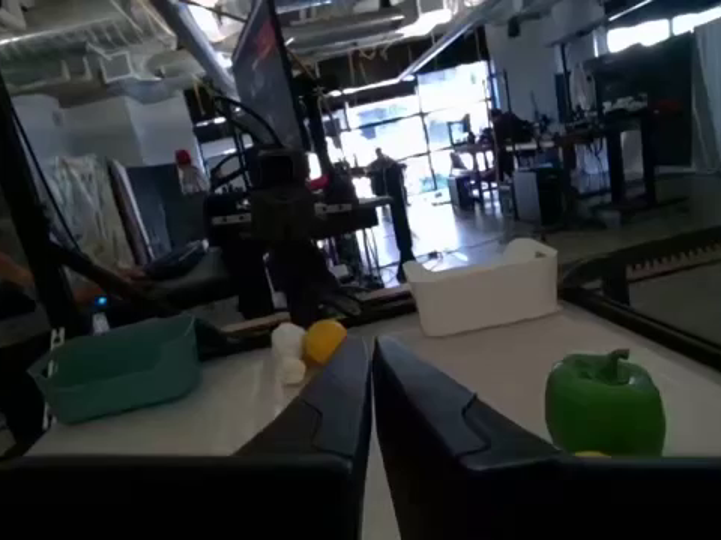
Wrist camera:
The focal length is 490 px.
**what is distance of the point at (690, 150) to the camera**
463 cm

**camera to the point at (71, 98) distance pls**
416 cm

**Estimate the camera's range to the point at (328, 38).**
470 cm

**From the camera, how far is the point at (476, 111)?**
503 cm

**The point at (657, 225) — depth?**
375 cm

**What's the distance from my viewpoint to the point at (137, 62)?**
417 cm

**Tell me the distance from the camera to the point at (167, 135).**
448 cm

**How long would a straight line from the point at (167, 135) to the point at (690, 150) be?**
481 cm

